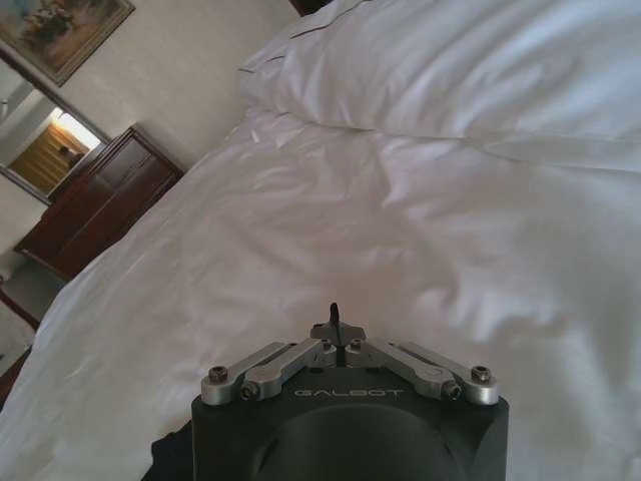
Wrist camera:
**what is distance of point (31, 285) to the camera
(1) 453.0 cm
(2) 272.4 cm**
(2) 272.4 cm

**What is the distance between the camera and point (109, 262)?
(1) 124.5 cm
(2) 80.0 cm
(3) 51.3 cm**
(1) 124.5 cm

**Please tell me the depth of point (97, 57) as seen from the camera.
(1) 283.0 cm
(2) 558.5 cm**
(1) 283.0 cm

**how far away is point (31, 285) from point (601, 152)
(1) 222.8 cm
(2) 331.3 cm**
(2) 331.3 cm

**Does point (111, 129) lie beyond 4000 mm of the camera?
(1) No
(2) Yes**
(1) No

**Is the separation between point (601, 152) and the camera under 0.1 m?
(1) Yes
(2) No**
(2) No

